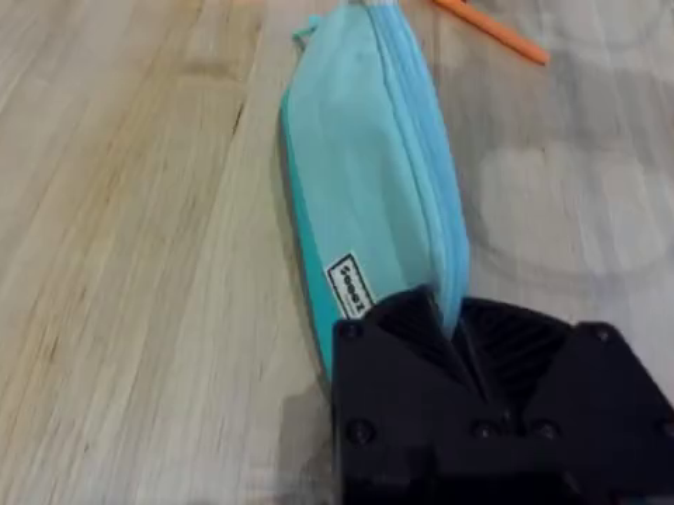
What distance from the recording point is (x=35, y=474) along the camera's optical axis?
21.4 centimetres

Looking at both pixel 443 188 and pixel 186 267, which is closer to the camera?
pixel 443 188

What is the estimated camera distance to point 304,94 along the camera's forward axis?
0.265 metres

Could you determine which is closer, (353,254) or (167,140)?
(353,254)

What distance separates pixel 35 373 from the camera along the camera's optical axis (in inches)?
9.24

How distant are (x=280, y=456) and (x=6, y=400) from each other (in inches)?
4.96

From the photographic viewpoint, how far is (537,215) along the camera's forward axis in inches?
13.05

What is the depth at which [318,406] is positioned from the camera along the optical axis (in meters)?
0.248

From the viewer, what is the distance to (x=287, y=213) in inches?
11.85

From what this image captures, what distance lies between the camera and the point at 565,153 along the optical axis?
0.364 metres

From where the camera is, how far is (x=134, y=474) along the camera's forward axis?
220 millimetres

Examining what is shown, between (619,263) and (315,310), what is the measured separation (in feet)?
0.669

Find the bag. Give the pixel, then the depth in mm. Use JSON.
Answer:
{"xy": [365, 183], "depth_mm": 219}

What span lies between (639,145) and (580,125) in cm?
4.5

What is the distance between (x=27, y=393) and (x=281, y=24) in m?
0.300

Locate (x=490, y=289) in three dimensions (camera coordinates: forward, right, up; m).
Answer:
(0.297, 0.089, -0.022)

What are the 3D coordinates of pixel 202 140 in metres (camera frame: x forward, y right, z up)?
(0.318, -0.084, 0.070)

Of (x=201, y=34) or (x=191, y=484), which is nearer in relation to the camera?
(x=191, y=484)
